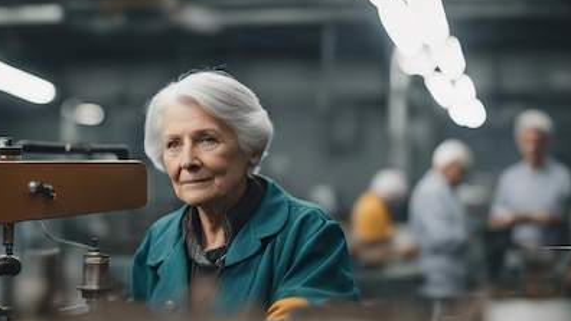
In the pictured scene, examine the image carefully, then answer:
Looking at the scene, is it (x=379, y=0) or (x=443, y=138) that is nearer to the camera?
(x=379, y=0)

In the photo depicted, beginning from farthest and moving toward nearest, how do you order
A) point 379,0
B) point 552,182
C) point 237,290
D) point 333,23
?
point 333,23, point 552,182, point 379,0, point 237,290

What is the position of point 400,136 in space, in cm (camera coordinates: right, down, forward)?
(120, -26, 935)

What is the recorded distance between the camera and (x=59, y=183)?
7.35 feet

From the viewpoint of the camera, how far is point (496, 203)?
232 inches

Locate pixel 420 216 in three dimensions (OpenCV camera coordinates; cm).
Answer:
(86, 36, 567)

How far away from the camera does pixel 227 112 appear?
227 centimetres

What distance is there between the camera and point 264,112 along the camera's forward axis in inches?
94.2

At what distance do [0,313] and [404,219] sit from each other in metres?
7.45

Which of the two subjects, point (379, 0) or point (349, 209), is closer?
point (379, 0)

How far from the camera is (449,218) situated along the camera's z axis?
18.3 ft

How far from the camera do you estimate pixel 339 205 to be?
9699 mm

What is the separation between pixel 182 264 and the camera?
7.58ft

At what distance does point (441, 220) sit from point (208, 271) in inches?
137

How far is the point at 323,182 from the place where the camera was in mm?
9857

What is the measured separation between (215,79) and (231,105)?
0.08m

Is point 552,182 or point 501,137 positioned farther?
point 501,137

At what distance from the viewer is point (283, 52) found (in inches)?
400

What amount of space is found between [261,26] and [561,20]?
2926 millimetres

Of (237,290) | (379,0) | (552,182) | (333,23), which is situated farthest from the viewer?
(333,23)

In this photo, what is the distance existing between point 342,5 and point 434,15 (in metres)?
5.37

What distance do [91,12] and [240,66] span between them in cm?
191

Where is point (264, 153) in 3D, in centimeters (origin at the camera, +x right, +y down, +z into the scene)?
(-6, -2, 246)
